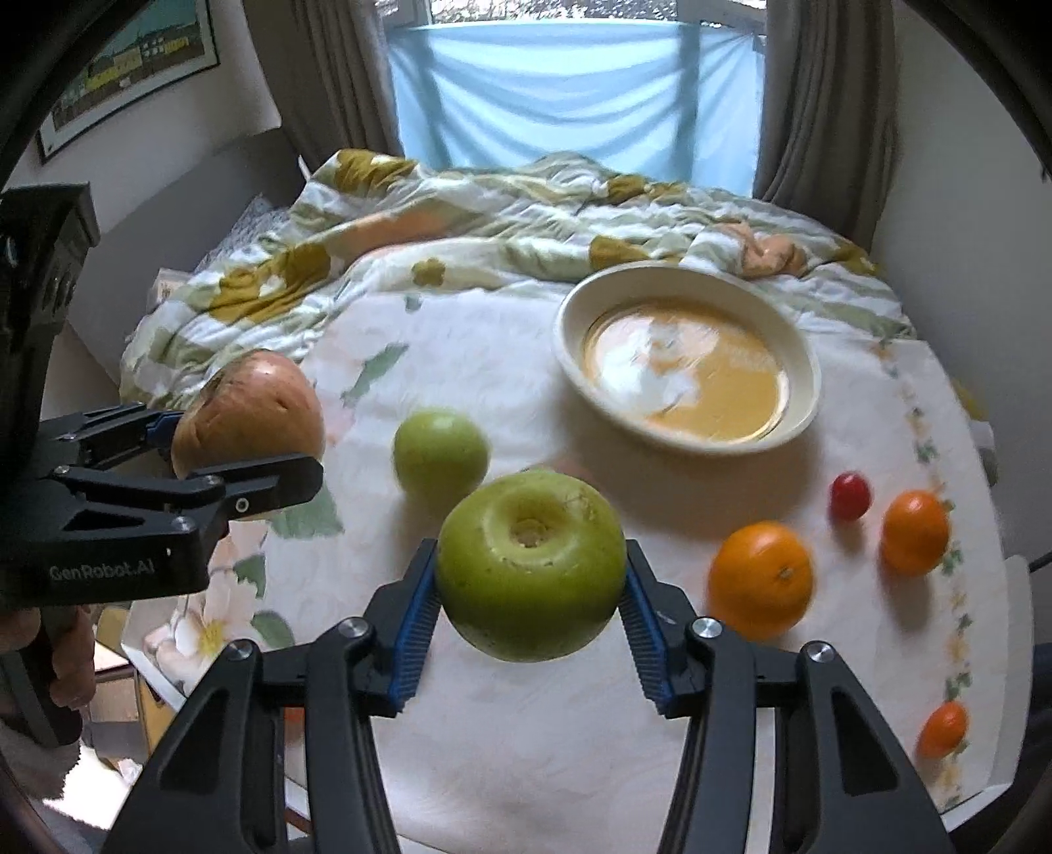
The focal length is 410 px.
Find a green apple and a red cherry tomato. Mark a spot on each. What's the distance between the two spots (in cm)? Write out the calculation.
Green apple: pixel (531, 552), depth ≈ 9.3 cm
Red cherry tomato: pixel (849, 493), depth ≈ 18.9 cm
Difference across the image ≈ 19.7 cm
Depth difference = 18.9 − 9.3 = 9.6 cm
Total distance = √(difference across the image² + depth difference²) = √(19.7² + 9.6²) = 21.9 cm
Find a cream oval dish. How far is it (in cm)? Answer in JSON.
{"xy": [677, 354], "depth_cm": 28.6}
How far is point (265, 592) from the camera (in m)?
0.208
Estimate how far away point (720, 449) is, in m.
0.201
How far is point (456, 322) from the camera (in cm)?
33.8
